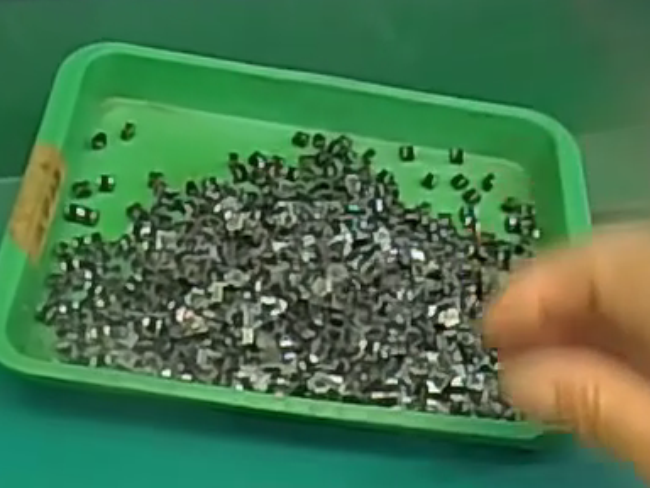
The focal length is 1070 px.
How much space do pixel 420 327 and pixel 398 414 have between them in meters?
0.041

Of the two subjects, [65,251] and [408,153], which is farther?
[408,153]

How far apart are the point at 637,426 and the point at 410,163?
0.208 meters

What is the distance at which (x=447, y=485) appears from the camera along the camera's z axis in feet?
1.158

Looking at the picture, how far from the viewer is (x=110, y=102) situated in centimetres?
45.5

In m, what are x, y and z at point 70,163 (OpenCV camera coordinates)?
(-0.102, -0.032, 0.424)

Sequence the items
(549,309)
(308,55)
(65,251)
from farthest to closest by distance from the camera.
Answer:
(308,55) > (65,251) > (549,309)

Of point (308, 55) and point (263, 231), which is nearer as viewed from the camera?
point (263, 231)

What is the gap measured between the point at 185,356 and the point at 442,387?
3.51 inches

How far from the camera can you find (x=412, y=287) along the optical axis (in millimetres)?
393

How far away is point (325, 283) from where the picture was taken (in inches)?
15.09

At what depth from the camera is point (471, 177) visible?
0.459 metres

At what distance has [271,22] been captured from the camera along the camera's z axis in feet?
1.800

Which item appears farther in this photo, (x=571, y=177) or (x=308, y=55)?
(x=308, y=55)

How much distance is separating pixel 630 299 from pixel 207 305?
0.159 meters

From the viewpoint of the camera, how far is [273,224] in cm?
40.6

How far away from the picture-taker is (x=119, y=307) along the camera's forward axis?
379 millimetres

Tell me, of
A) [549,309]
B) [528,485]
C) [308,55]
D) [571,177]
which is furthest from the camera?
[308,55]

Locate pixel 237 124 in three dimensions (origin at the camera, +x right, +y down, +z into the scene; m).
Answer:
(-0.037, -0.051, 0.456)

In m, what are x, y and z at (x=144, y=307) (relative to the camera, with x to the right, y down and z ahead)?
(-0.064, 0.023, 0.378)

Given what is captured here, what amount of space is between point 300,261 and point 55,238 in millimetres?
93

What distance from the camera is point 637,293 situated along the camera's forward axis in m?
0.267

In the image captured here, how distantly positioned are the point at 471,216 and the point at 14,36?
0.243 m
